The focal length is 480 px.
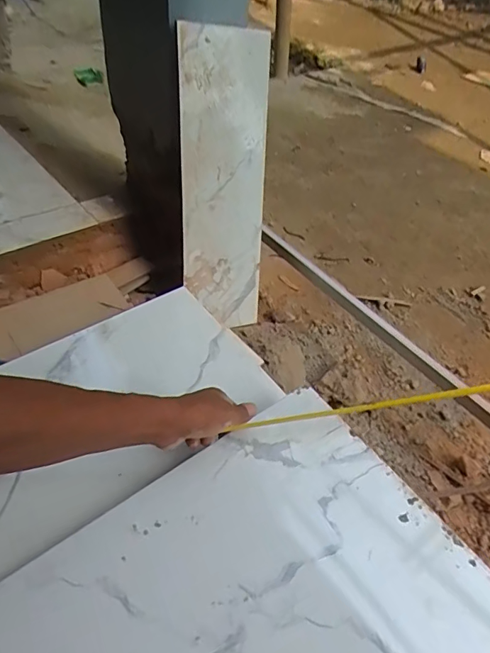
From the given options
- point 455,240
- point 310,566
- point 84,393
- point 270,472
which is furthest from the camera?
point 455,240

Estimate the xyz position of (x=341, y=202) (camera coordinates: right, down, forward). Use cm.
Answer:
(30.1, -38.7, 148.9)

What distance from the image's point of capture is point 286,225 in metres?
1.33

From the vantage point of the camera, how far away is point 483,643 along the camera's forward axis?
42.9cm

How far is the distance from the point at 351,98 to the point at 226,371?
1.88 m

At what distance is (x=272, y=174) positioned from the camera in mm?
1551

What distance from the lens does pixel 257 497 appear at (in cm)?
52.0

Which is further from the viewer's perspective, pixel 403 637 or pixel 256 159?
pixel 256 159

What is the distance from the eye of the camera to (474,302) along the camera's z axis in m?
1.15

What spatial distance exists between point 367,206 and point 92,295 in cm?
100.5

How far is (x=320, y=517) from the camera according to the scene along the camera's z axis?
50.4cm

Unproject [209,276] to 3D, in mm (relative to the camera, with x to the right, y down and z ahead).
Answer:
(-64, -91, 865)

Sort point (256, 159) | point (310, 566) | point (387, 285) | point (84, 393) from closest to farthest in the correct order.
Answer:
point (84, 393), point (310, 566), point (256, 159), point (387, 285)

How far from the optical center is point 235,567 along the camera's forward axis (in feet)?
1.55

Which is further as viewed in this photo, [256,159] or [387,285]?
[387,285]

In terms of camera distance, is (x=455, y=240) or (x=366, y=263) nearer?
(x=366, y=263)

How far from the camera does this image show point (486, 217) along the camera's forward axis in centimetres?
145.4

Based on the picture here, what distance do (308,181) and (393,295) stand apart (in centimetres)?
62.6

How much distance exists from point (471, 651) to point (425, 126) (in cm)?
204.6

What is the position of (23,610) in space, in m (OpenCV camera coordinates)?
(-0.207, 0.267, 0.449)

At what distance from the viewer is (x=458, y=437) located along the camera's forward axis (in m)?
0.83

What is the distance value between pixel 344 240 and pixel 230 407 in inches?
35.38

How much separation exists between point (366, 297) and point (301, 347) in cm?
30.4
